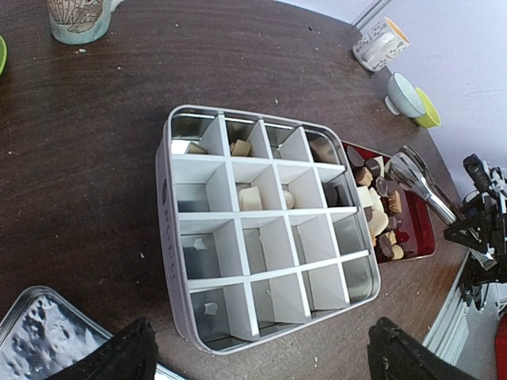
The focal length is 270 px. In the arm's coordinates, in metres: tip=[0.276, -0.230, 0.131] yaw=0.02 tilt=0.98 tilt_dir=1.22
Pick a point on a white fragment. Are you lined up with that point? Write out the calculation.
White fragment: pixel (200, 245)
Spot straight below the gripper: (189, 324)
Offset right in the picture ≈ 0.003 m
Offset up in the picture ≈ 0.065 m
Picture right, in the arm's axes = (cos(yaw), sin(yaw)) = (cos(0.02), sin(0.02)) = (1.000, 0.020)
Picture up, in the arm's axes = (-sin(yaw), cos(yaw)) = (-0.020, 1.000)
Move = offset right × picture right + offset up × picture up = 0.003 × (1.000, 0.020) + 0.065 × (-0.020, 1.000) = (0.002, 0.065) m
Target = tip + move = (0.276, -0.230) + (0.002, 0.065) = (0.278, -0.165) m
Length of the move = √(0.002² + 0.065²) = 0.065 m
Lined up (within 0.02 m)? 0.065 ≥ 0.02, so no
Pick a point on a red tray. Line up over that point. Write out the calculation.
Red tray: pixel (416, 233)
Spot straight below the gripper: (189, 324)
Offset right in the picture ≈ 0.356 m
Offset up in the picture ≈ 0.130 m
Picture right, in the arm's axes = (cos(yaw), sin(yaw)) = (cos(0.02), sin(0.02)) = (1.000, 0.020)
Picture up, in the arm's axes = (-sin(yaw), cos(yaw)) = (-0.020, 1.000)
Move = offset right × picture right + offset up × picture up = 0.356 × (1.000, 0.020) + 0.130 × (-0.020, 1.000) = (0.353, 0.137) m
Target = tip + move = (0.276, -0.230) + (0.353, 0.137) = (0.629, -0.093) m
Length of the move = √(0.353² + 0.137²) = 0.379 m
Already lined up (within 0.02 m)? 0.379 ≥ 0.02, so no
